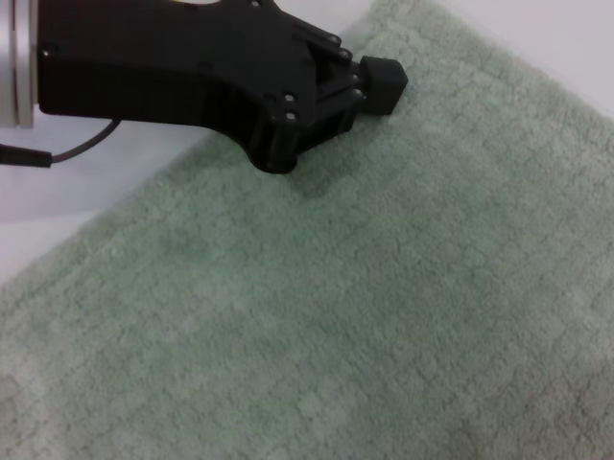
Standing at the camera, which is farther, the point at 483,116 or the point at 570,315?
the point at 483,116

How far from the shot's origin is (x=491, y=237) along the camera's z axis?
22.7 centimetres

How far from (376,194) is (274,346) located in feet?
0.25

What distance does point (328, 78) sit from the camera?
23.8 cm

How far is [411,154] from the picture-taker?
0.809ft

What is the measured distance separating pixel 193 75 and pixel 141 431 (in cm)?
12.8

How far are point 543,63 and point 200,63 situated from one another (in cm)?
15.2

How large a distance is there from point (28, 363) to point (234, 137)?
11.8 cm

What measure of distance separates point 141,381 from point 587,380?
15.9cm

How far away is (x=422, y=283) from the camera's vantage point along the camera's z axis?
0.22m

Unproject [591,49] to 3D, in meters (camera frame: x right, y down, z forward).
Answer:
(0.123, -0.080, 0.259)

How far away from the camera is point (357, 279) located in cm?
22.6

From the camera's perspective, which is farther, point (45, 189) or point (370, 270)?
point (45, 189)

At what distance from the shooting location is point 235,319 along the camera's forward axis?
224 millimetres

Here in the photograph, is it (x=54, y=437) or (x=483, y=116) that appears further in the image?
(x=483, y=116)

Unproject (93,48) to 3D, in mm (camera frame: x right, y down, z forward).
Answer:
(-72, -60, 192)

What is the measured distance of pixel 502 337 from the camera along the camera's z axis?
21.1cm

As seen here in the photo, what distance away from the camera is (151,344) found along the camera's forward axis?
0.735ft

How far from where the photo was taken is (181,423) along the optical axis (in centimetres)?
21.0

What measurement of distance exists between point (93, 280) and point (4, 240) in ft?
0.17

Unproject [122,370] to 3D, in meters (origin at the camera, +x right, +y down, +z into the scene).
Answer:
(-0.072, 0.053, 0.221)
